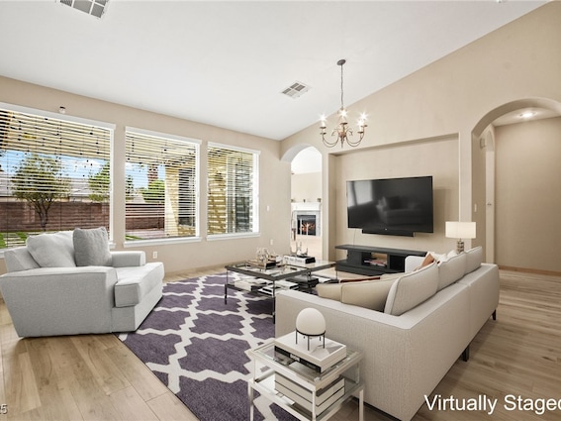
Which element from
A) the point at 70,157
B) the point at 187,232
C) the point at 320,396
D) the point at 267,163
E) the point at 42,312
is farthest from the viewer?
the point at 267,163

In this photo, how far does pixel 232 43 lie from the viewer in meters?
3.41

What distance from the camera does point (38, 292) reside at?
2.42 meters

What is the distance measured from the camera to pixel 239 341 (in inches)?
98.8

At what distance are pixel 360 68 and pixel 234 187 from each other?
310cm

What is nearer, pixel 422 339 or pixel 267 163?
pixel 422 339

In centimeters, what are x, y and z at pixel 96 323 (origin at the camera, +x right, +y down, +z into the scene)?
(-161, 99, 255)

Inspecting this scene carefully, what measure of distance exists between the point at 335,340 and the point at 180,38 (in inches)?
131

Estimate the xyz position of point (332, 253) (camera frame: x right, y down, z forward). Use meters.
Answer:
(1.03, 0.85, 6.01)

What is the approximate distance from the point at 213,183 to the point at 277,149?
1.86m

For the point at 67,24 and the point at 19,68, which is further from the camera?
the point at 19,68

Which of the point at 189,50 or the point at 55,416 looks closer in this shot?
the point at 55,416

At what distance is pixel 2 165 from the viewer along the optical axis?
11.3 feet

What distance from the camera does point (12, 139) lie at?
11.5ft

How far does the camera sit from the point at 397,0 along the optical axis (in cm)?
318

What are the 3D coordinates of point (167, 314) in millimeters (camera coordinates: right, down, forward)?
(-1182, 1086, 3083)

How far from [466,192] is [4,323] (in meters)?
5.72

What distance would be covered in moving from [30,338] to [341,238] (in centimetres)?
493

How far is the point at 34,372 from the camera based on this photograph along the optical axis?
1948mm

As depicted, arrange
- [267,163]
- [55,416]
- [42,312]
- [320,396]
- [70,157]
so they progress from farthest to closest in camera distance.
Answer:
[267,163] > [70,157] > [42,312] > [55,416] > [320,396]

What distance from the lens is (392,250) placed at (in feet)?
16.5

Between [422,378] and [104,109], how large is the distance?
4.82 meters

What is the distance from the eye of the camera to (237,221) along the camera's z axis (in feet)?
20.1
